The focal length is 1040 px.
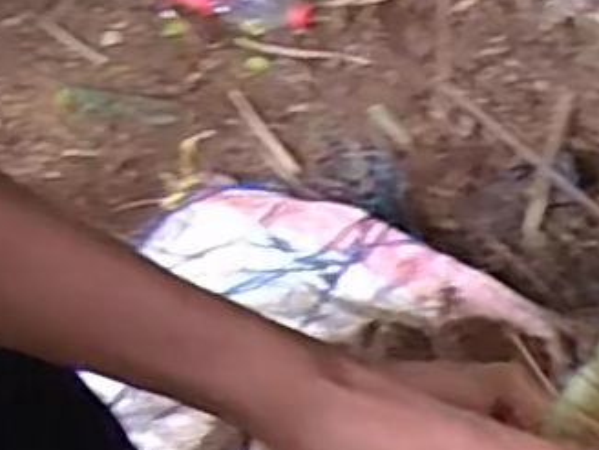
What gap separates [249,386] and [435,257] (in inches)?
26.10

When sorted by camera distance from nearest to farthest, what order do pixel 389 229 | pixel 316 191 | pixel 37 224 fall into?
pixel 37 224, pixel 389 229, pixel 316 191

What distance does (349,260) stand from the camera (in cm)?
100.8

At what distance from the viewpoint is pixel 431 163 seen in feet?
3.790

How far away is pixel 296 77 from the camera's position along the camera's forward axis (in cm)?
128.2

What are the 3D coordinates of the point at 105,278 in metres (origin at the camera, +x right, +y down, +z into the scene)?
(-0.067, 0.019, 0.374)

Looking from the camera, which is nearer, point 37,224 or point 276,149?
point 37,224

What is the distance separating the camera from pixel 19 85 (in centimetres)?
127.9

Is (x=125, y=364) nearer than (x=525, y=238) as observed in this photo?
Yes

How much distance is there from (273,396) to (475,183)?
790 mm

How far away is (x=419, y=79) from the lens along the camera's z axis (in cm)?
126.9

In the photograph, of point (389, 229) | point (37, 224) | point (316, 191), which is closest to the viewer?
point (37, 224)

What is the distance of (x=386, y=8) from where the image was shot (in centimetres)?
138.3

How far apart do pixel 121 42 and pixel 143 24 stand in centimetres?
4.4

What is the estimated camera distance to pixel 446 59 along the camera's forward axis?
127.6 centimetres

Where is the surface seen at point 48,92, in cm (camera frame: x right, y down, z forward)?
(-29.3, -15.6, 126.9)

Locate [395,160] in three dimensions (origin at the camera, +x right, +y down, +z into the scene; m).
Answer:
(0.108, -0.073, 1.166)

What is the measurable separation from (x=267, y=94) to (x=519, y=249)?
374 millimetres

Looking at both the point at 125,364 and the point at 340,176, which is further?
the point at 340,176

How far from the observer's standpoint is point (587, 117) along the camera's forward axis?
3.950 ft

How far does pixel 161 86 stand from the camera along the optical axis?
4.197ft

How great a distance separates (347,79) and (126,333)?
937 mm

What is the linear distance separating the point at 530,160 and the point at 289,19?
39.4 centimetres
